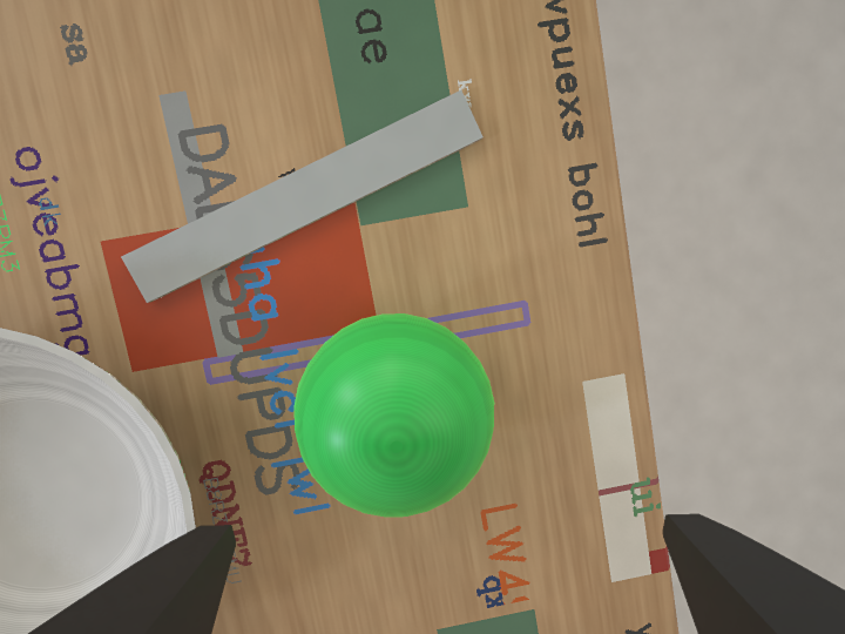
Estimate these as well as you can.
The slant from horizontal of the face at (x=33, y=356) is 50°.
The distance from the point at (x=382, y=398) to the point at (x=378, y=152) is 10 centimeters.
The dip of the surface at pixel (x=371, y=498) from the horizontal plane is 36°.
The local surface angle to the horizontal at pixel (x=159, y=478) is 37°.
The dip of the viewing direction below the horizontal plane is 83°.
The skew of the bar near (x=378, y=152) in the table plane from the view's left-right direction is 26°.
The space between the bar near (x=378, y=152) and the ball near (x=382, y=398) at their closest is 5 centimeters.
